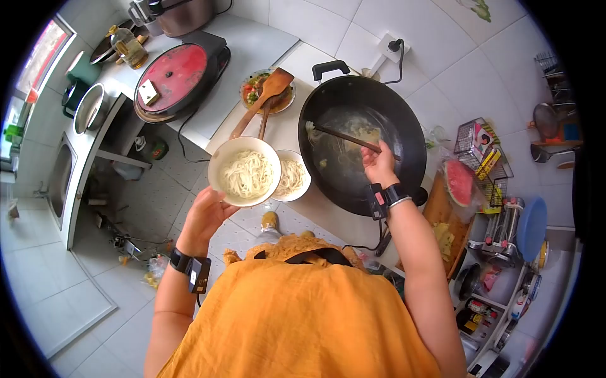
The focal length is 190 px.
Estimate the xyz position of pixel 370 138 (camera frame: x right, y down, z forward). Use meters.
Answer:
(0.225, -0.163, 0.513)

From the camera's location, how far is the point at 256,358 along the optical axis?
0.458 ft

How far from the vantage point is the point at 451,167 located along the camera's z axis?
1.900ft

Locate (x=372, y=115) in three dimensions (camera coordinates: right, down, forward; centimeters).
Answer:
(23.8, -23.5, 50.7)

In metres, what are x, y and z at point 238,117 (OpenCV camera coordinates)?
(-0.175, -0.248, 0.575)

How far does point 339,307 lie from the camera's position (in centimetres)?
20.4

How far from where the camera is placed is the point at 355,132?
503mm

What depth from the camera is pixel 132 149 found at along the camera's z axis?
886mm

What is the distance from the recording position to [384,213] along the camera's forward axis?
0.34 metres

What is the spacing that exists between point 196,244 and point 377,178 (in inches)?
15.24

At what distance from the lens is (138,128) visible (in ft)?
2.80

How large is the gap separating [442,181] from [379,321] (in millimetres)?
713

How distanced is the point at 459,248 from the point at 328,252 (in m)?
0.79

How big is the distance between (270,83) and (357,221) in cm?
51.6

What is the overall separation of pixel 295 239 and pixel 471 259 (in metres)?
0.89

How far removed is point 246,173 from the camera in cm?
35.3

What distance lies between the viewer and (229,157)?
0.36 m

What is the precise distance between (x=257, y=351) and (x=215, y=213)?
27.0 centimetres
